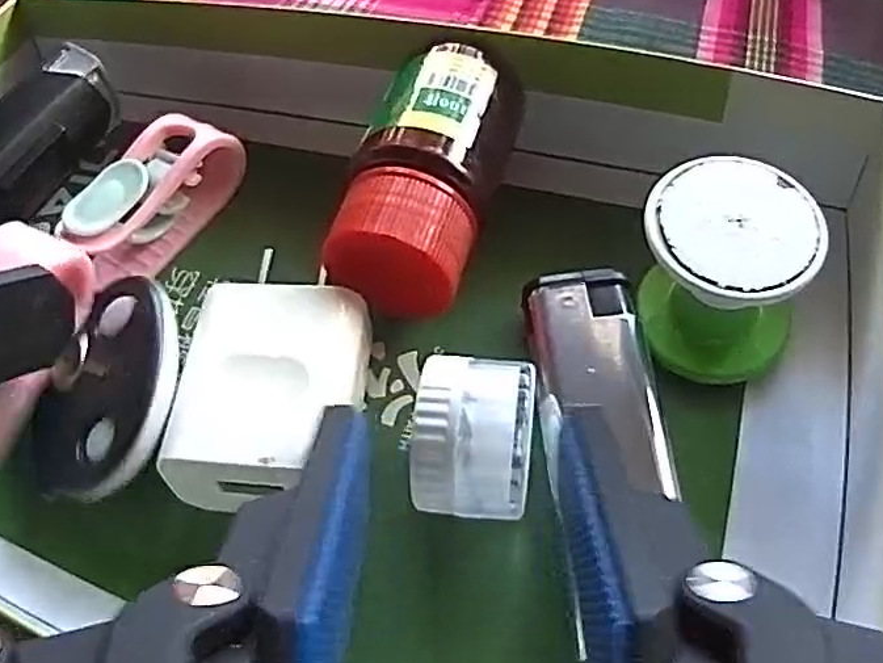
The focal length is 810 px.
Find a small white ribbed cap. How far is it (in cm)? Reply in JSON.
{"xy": [474, 437], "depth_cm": 12.1}
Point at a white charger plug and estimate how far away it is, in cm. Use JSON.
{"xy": [264, 385], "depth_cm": 13.5}
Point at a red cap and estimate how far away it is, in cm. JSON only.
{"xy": [421, 188], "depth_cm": 15.3}
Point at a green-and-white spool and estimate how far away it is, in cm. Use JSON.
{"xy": [730, 254], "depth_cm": 13.4}
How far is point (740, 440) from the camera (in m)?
0.144
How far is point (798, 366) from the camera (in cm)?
15.3
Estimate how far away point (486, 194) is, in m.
0.163
